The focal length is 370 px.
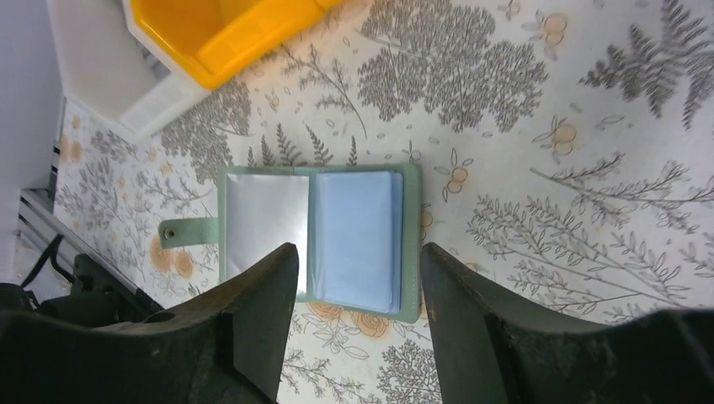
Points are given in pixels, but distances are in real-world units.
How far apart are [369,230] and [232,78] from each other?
0.192 m

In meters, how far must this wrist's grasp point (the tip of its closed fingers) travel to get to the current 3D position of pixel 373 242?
0.095

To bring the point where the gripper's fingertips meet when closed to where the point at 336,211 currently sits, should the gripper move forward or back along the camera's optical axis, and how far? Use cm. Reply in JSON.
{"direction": "forward", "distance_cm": 10.8}

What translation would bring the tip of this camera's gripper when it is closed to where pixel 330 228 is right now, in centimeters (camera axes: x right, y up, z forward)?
(-2.1, 0.2, 11.1)

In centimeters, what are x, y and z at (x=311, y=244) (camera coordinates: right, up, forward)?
(-3.6, -2.8, 27.1)

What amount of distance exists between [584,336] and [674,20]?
207mm

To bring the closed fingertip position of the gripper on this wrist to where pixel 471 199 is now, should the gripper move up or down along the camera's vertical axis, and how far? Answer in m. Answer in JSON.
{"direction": "up", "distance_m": 0.022}

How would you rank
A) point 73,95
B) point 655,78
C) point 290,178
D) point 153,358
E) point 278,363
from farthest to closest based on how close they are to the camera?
point 73,95 → point 290,178 → point 655,78 → point 278,363 → point 153,358

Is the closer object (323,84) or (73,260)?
(323,84)

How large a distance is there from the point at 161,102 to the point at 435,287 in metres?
0.298

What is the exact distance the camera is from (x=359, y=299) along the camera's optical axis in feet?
0.817

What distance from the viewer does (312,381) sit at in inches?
11.39

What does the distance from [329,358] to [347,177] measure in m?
0.141

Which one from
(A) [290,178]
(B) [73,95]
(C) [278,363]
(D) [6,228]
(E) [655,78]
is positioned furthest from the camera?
(D) [6,228]

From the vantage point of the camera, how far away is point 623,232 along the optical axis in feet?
0.606

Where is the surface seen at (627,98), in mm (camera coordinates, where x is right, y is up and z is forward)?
(135, 55, 182)

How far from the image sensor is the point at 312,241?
27.1 cm

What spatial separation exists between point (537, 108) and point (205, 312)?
0.647 ft

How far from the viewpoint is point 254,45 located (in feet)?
0.856

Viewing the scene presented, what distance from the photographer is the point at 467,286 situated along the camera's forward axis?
94 millimetres

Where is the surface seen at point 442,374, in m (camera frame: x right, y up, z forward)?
(0.026, -0.053, 0.113)

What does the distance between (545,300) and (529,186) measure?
0.214 feet

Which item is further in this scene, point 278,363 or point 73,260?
point 73,260

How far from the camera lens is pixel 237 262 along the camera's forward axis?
0.263 metres

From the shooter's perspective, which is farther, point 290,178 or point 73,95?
point 73,95

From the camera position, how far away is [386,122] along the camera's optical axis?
248 millimetres

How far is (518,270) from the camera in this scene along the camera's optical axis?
211 mm
